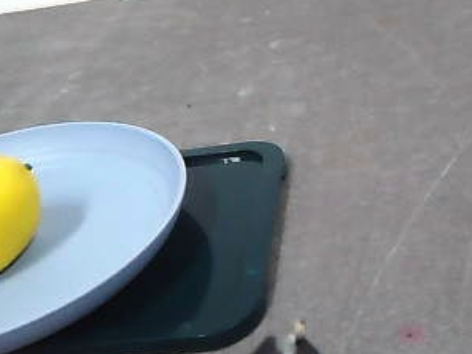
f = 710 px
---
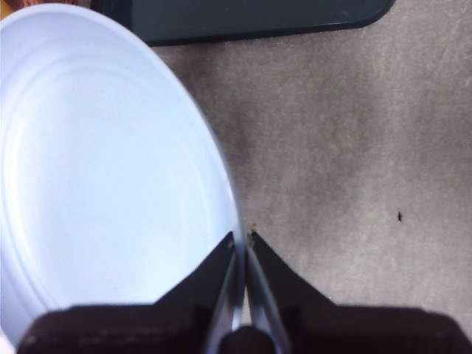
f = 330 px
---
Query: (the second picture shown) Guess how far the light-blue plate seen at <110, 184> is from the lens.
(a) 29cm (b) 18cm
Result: b
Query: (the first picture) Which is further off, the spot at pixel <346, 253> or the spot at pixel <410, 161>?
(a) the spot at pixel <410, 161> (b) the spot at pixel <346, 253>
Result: a
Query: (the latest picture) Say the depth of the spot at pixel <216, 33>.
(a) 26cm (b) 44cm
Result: a
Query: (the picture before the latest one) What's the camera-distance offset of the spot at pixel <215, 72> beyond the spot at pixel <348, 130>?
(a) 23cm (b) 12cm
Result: b
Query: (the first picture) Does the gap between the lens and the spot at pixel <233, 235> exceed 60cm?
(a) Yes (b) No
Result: b
